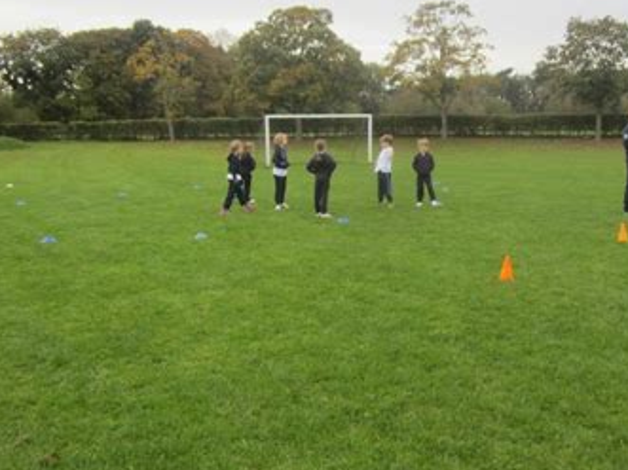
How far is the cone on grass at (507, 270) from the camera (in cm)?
791.0
